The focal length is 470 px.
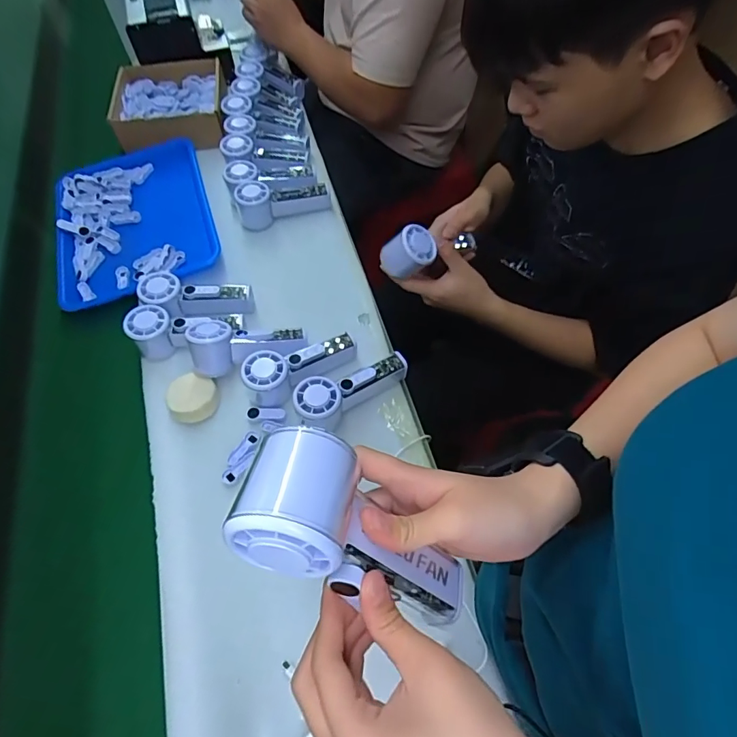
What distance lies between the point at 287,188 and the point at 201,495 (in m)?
0.511

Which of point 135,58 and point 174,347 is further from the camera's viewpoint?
point 135,58

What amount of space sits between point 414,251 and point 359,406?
0.215 meters

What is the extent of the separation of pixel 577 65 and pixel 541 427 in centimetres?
71.0

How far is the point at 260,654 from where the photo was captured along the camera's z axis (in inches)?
18.78

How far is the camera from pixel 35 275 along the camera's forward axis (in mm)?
905

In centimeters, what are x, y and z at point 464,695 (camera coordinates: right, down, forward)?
(4.3, 14.7, 21.0)

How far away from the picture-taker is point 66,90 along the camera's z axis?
4.130ft

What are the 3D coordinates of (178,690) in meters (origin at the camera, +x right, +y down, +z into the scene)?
(-0.189, 0.320, 0.464)

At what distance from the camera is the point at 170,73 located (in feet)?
3.135

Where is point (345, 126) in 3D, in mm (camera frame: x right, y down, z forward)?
(-49, -517, 996)

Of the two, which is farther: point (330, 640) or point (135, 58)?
point (135, 58)

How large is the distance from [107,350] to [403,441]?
436mm

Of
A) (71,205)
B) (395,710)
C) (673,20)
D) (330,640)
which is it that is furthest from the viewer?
(71,205)

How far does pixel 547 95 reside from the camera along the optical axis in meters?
0.467

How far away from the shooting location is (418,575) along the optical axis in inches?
10.41

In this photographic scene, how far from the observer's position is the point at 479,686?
8.46 inches

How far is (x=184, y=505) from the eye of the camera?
21.78 inches

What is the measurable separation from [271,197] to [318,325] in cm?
22.7

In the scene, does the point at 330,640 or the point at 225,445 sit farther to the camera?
the point at 225,445

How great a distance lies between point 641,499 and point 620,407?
101 mm

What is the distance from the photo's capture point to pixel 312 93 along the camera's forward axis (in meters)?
0.992

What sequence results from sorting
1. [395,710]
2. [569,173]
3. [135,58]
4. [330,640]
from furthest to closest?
[135,58] > [569,173] > [330,640] > [395,710]
